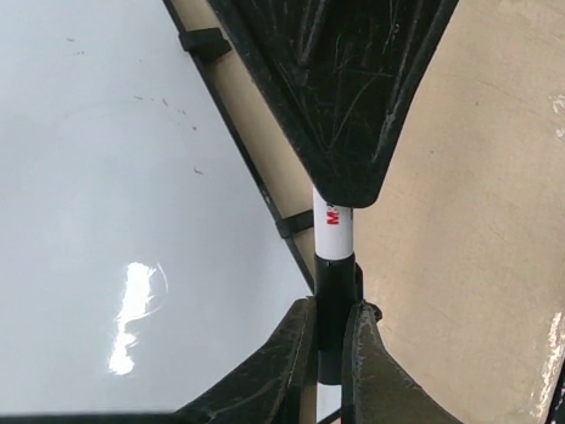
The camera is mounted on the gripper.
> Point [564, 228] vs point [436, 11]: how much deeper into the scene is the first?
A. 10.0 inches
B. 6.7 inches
A.
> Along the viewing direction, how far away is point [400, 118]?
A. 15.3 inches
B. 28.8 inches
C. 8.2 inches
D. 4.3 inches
D.
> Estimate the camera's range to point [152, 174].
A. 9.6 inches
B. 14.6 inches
B.
